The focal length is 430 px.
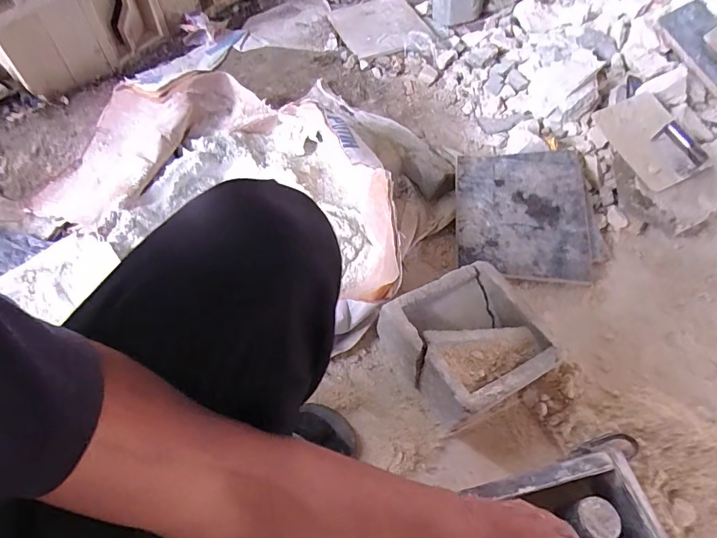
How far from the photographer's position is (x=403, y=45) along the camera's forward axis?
3.862 feet

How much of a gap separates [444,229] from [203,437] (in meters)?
0.690

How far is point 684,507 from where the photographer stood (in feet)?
1.919

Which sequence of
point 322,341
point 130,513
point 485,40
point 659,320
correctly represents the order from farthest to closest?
point 485,40
point 659,320
point 322,341
point 130,513

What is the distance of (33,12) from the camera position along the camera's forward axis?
36.72 inches

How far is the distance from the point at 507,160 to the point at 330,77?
21.12 inches

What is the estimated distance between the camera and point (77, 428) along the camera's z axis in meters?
0.208

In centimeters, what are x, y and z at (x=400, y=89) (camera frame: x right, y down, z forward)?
(10.9, -46.2, 111.1)

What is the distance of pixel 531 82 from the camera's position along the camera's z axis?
3.386 feet

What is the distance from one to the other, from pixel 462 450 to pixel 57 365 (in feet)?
1.855

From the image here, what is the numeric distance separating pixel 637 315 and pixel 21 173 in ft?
4.056

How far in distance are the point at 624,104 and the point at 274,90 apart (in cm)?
79.9

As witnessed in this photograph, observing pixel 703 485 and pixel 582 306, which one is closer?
pixel 703 485

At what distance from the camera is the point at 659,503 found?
57.4cm

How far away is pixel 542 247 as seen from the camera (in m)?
0.811

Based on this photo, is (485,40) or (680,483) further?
(485,40)

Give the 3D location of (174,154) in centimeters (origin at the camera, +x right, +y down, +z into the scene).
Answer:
(-35.7, -22.2, 83.8)

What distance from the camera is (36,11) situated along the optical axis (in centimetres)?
93.7

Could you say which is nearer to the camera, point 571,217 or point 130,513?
point 130,513

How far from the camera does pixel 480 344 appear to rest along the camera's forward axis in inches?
24.94

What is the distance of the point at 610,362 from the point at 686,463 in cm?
16.8

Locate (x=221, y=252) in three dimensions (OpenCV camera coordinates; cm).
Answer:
(-8.6, -1.1, 27.2)

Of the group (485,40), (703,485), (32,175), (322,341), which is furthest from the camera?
(485,40)
